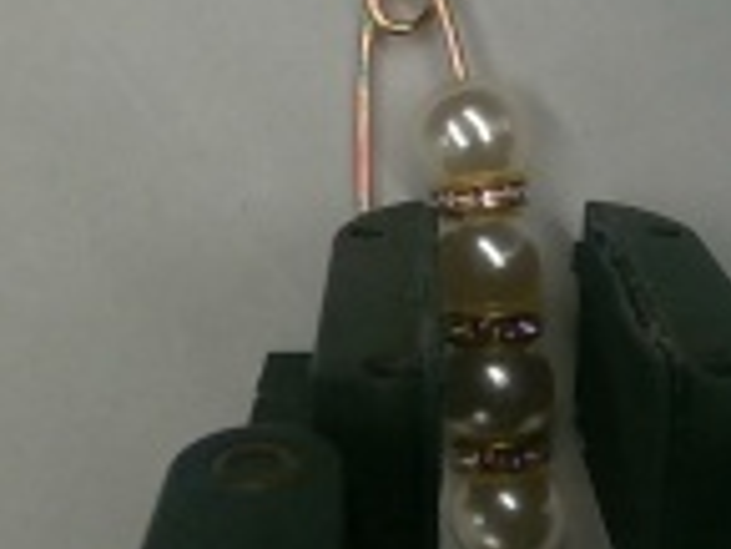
which one is more distant point (673, 219) or point (642, 329)
=> point (673, 219)
Estimate the camera's range to point (632, 98).
=> around 4.5 inches
depth from camera for point (345, 198)
=> around 4.7 inches
How far does the camera sit from point (17, 249)?
=> around 4.9 inches
